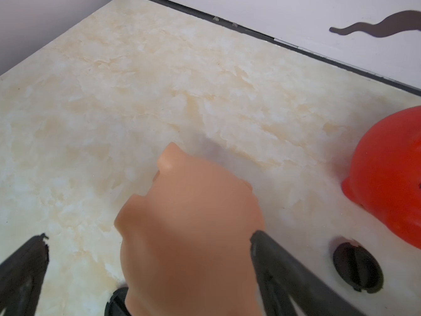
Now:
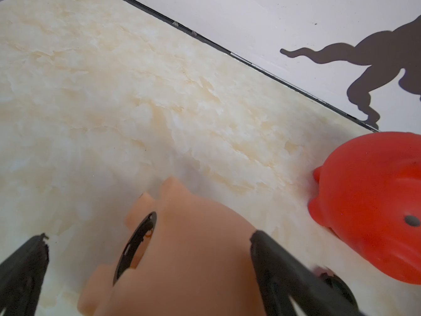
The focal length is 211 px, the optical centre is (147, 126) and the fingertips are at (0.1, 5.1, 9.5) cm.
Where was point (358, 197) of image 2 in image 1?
[377, 169]
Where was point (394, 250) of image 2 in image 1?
[412, 217]
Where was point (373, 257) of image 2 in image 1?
[394, 226]
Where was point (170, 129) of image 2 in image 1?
[201, 114]
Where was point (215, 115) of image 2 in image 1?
[247, 101]
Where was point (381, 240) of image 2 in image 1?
[399, 209]
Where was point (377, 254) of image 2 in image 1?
[397, 223]
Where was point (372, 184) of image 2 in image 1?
[391, 156]
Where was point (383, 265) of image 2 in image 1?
[404, 233]
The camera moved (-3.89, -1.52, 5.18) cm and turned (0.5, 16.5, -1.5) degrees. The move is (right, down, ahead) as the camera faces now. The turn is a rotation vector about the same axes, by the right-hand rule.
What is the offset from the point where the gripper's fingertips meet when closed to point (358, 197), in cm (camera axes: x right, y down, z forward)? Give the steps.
Match in image 1: (377, 169)
Lens distortion: small
With the camera's turn undone = (377, 169) rotated by (-0.5, -16.5, 1.5) degrees = (273, 166)
Disparity in x = 273 − 358 = -85 px
Pixels from centre = 273 − 147 = 126 px
Depth = (focal length × move right − pixels from centre × move ahead) ÷ disparity = (211 × (-3.89) − 126 × 5.18) ÷ (-85) = (-820.79 − 652.68) ÷ (-85) = -1473.47 ÷ (-85) = 17.3 cm
Right of the camera ≈ 17.3 cm
Down from the camera ≈ 5.4 cm
From the fingertips = (right, down, depth) − fingertips = (17.3, 5.4, 17.3) − (0.1, 5.1, 9.5) = (17.2, 0.3, 7.8) cm
Between the fingers? no
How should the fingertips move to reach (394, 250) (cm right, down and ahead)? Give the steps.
Match in image 1: (412, 217)
Lens distortion: small
With the camera's turn undone = (412, 217) rotated by (-0.5, -16.5, 1.5) degrees = (293, 202)
Disparity in x = 293 − 394 = -101 px
Pixels from centre = 293 − 147 = 146 px
Depth = (focal length × move right − pixels from centre × move ahead) ÷ disparity = (211 × (-3.89) − 146 × 5.18) ÷ (-101) = (-820.79 − 756.28) ÷ (-101) = -1577.07 ÷ (-101) = 15.6 cm
Right of the camera ≈ 18.3 cm
Down from the camera ≈ 8.6 cm
From the fingertips = (right, down, depth) − fingertips = (18.3, 8.6, 15.6) − (0.1, 5.1, 9.5) = (18.2, 3.5, 6.1) cm
Between the fingers? no
